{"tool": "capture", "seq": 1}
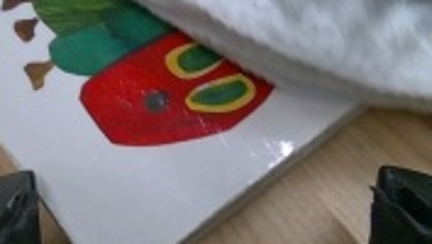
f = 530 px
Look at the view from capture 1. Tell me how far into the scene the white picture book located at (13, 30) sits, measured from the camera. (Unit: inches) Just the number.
4.4
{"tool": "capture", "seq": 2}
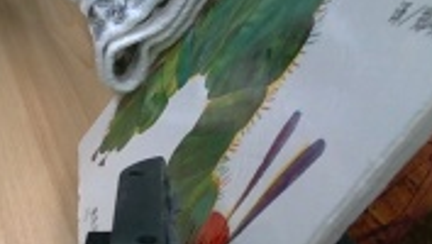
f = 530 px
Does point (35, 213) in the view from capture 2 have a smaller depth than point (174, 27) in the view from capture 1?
no
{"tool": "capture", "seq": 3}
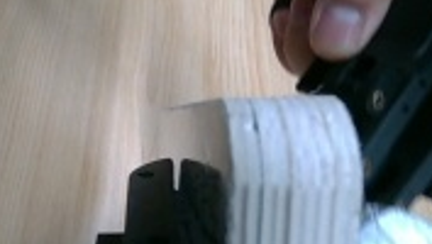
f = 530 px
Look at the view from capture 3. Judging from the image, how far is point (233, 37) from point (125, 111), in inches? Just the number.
6.5
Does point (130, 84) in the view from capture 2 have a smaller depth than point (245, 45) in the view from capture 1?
no
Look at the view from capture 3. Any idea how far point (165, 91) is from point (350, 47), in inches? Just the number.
7.3
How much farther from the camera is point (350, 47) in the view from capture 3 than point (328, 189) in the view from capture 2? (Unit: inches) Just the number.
4.2
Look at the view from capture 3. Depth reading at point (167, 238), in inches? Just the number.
3.2
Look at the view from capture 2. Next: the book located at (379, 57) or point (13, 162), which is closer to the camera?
book located at (379, 57)
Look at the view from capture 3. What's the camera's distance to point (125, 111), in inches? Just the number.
12.2
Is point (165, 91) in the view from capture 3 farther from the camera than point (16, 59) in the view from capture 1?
yes
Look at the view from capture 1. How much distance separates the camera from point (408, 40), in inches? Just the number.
4.0
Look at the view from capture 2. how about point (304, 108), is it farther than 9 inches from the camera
no
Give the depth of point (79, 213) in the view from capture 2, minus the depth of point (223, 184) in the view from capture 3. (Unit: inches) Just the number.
5.5
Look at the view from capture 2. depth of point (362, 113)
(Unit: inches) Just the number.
3.0
